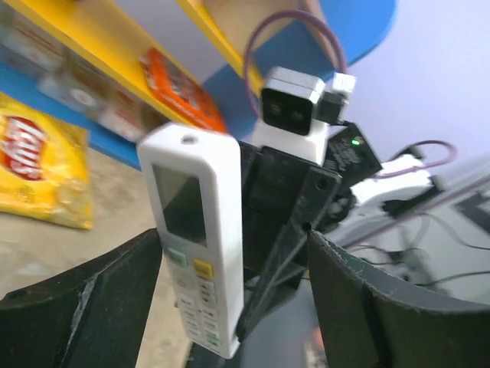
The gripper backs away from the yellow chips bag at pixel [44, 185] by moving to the right.
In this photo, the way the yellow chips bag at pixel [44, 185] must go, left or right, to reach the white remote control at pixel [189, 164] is right.
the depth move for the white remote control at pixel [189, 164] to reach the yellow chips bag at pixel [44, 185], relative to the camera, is farther
